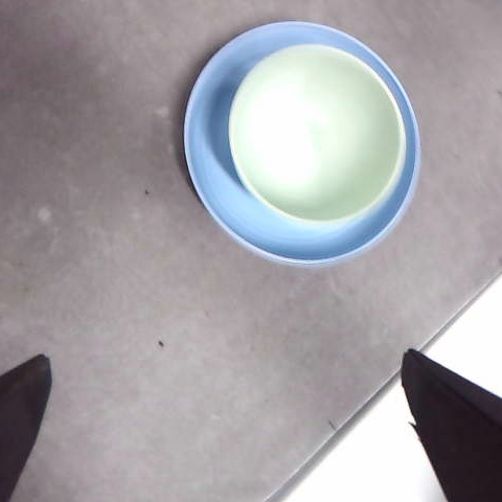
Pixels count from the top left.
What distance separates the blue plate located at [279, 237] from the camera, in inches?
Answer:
16
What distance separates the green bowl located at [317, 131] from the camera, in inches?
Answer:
16
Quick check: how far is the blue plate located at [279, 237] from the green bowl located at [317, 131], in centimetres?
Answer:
10
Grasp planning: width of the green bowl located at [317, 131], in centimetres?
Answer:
14
